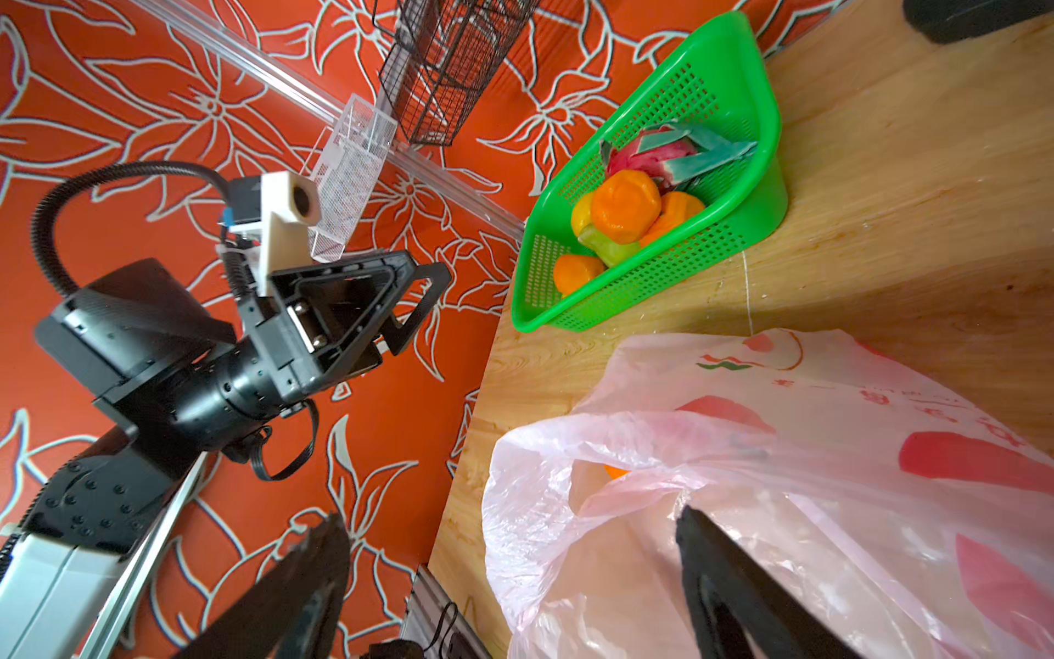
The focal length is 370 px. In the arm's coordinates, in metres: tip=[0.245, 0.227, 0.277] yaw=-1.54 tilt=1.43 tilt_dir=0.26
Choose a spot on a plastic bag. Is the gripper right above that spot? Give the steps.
Plastic bag: at (931, 582)
Where the gripper would land: (926, 638)
Gap right in the image ≈ 0.017 m
Gap up in the image ≈ 0.019 m
Image right, in the arm's axes = (cos(yaw), sin(yaw)) = (cos(-1.54), sin(-1.54)) = (0.031, -1.000)
Image up, in the arm's axes = (-sin(yaw), cos(yaw)) = (1.000, 0.031)
Move = gap right * image right + gap up * image up = 0.017 * (0.031, -1.000) + 0.019 * (1.000, 0.031) = (0.020, -0.016) m
Target = tip + move = (0.245, 0.227) + (0.020, -0.016) = (0.265, 0.211) m
Length of the move = sqrt(0.020^2 + (-0.016)^2) = 0.026 m
Lined up (within 0.02 m)? 0.026 >= 0.02, so no
